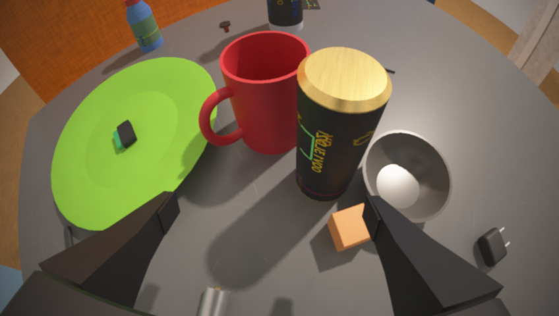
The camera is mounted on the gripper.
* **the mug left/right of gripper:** left
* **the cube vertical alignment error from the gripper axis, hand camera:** 45 mm down
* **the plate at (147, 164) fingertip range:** 187 mm
